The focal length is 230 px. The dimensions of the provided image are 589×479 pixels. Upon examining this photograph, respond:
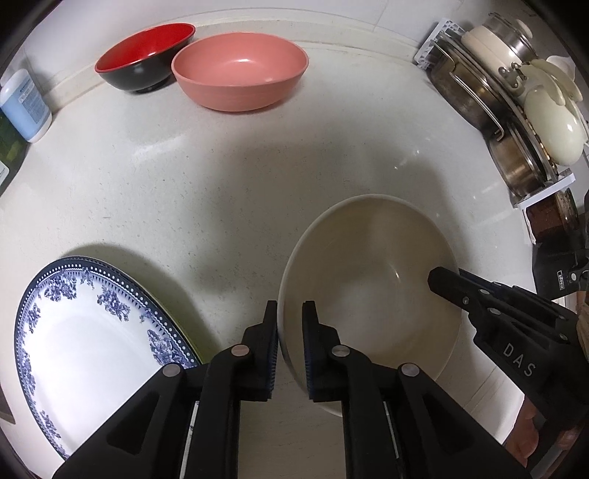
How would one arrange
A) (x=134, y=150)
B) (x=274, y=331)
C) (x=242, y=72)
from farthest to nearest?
(x=242, y=72), (x=134, y=150), (x=274, y=331)

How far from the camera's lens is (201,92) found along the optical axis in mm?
138

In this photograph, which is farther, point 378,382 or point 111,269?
point 111,269

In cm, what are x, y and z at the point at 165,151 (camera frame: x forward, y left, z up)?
(16.3, 11.1, 8.6)

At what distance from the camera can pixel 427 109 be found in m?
0.268

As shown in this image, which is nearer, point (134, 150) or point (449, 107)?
point (134, 150)

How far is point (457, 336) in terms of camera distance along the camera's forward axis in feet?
0.366

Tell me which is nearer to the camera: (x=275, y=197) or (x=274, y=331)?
(x=274, y=331)

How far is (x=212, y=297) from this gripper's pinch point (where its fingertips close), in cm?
5.5

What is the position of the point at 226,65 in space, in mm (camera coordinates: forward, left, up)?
(179, 71, 203)

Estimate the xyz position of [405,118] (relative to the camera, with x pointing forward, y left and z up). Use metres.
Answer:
(0.241, -0.155, 0.179)

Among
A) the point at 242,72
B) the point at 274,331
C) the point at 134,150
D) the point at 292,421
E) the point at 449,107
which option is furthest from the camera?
the point at 449,107

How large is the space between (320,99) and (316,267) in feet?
0.645

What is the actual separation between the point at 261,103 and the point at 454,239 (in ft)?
0.785

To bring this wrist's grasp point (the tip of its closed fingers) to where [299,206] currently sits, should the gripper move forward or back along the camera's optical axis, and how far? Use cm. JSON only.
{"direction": "forward", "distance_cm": 4.2}

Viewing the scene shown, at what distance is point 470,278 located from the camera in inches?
4.58

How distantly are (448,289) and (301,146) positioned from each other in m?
0.165

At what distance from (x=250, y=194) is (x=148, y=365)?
0.144 meters

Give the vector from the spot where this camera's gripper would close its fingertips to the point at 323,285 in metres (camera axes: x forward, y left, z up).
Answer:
(0.014, -0.020, 0.012)

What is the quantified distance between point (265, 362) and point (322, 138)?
0.196m

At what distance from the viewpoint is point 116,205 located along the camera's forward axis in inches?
5.63

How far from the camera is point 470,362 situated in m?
0.171

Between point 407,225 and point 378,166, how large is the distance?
0.094 metres

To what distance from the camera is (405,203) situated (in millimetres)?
126

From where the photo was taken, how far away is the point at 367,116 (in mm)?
222

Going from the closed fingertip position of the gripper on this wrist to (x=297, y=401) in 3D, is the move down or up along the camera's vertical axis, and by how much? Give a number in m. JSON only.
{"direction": "down", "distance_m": 0.073}

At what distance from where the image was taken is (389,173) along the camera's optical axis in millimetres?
203
